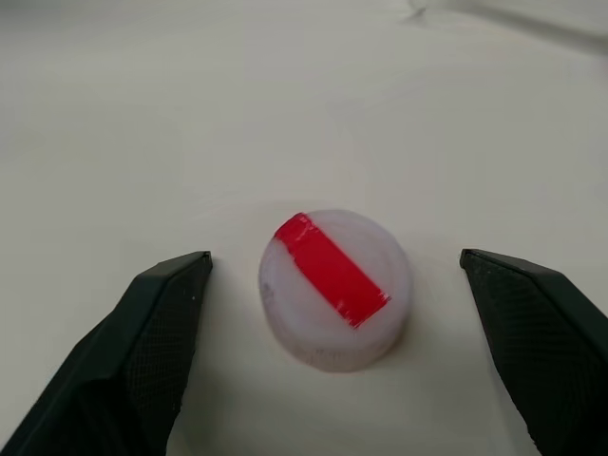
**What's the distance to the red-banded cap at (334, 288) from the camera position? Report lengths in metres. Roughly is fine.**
0.08 metres

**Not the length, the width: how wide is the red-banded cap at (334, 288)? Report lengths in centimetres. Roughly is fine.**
4 centimetres

